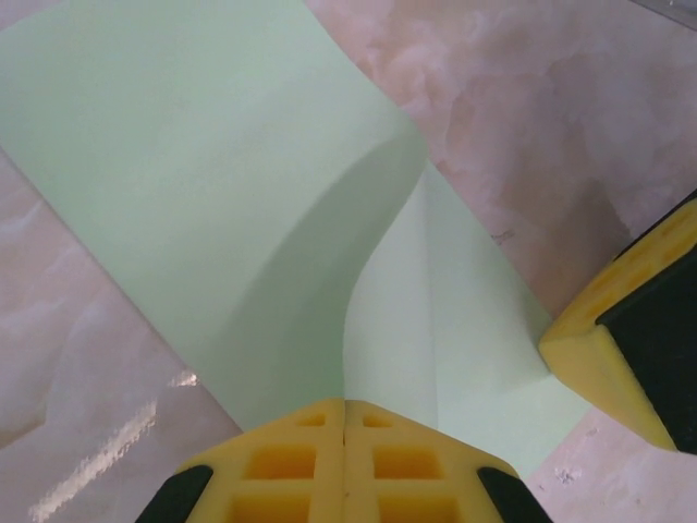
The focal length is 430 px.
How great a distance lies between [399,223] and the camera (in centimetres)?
13.2

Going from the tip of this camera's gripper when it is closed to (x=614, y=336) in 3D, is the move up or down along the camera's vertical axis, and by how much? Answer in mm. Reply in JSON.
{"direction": "up", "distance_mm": 20}

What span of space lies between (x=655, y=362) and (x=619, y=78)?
11.7 cm

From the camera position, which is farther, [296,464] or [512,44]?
[512,44]

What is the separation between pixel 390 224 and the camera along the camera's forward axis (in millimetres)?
131

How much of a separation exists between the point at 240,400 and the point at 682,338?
0.103 metres

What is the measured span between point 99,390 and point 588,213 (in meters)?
0.161

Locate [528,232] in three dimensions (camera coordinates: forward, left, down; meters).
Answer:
(0.141, -0.062, -0.011)

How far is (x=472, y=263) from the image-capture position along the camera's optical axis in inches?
5.35

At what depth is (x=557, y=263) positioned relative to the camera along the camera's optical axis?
142mm

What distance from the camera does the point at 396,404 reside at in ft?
0.417

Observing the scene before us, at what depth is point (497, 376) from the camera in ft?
0.441

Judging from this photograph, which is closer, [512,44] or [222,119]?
[222,119]

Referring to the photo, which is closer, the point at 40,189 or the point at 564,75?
the point at 40,189

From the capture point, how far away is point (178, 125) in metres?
0.121

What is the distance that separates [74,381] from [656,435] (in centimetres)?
13.9

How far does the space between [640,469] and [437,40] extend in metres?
0.158

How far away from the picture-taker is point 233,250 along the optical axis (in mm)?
122

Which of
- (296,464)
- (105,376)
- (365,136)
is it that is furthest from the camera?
(365,136)

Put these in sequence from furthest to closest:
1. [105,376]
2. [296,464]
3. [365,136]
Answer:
[365,136], [105,376], [296,464]

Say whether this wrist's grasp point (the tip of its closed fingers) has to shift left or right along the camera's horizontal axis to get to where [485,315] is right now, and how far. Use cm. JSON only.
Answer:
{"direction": "right", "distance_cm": 4.5}

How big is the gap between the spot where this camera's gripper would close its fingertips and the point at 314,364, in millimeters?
31

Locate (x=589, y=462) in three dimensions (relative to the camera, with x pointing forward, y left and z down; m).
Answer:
(0.138, -0.081, 0.064)

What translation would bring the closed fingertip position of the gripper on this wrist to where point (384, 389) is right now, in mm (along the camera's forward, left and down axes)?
(33, -12, 2)

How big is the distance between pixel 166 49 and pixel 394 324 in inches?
4.11

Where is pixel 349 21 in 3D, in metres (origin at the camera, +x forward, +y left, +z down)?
(0.135, -0.002, -0.077)

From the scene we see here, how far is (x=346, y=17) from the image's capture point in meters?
0.135
